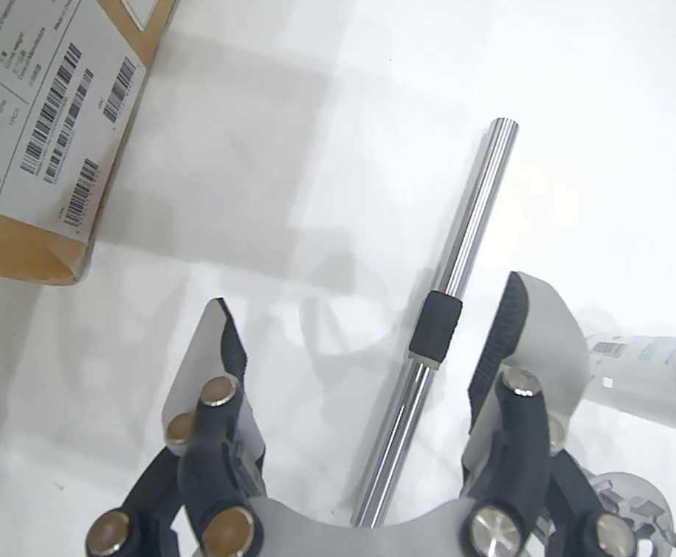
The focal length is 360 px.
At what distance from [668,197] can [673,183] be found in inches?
0.41

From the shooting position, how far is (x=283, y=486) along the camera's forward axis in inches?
7.46

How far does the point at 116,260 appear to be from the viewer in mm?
204

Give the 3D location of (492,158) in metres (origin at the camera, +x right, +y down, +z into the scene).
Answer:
(0.086, -0.066, 0.190)

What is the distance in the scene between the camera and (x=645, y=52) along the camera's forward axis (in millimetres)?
200

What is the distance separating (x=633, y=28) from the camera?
0.662ft

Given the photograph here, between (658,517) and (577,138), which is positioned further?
(577,138)

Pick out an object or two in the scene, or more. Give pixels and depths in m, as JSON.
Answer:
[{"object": "thin metal rod", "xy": [465, 242], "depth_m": 0.188}, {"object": "grey toothed wheel", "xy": [662, 518], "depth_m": 0.122}]

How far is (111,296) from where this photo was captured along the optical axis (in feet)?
0.664

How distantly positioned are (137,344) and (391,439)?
0.459 ft

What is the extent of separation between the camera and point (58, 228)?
7.24 inches

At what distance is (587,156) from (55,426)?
0.330m

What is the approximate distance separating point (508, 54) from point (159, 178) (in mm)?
218

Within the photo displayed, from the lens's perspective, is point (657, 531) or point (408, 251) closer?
point (657, 531)

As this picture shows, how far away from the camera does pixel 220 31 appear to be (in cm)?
21.2

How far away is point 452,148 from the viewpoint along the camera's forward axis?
20.0cm

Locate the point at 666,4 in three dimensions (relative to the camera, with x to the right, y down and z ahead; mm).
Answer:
(225, -190, 202)
